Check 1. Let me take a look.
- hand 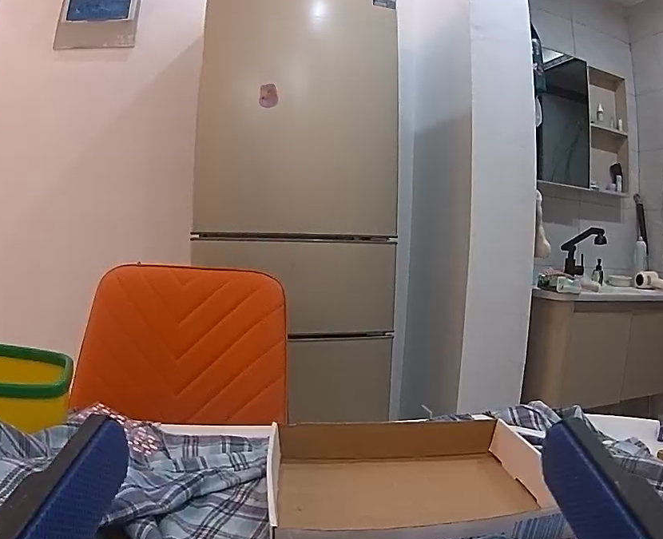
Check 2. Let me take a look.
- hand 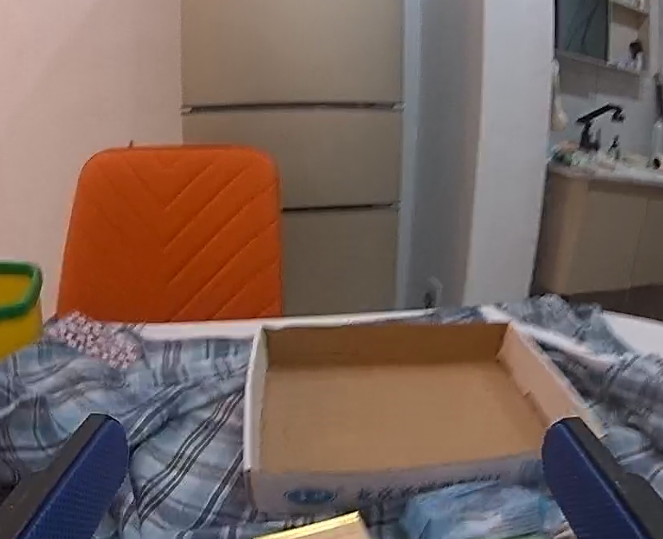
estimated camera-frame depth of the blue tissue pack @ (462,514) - 9.6 inches
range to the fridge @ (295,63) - 41.3 inches
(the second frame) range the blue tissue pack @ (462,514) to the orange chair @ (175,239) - 23.0 inches
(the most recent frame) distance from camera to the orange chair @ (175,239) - 27.8 inches
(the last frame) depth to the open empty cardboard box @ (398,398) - 15.8 inches
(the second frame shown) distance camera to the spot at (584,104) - 69.6 inches
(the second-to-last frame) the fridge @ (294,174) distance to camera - 47.2 inches
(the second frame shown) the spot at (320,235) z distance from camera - 47.1 inches
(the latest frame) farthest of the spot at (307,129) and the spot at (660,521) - the spot at (307,129)
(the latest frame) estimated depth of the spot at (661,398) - 13.4 inches
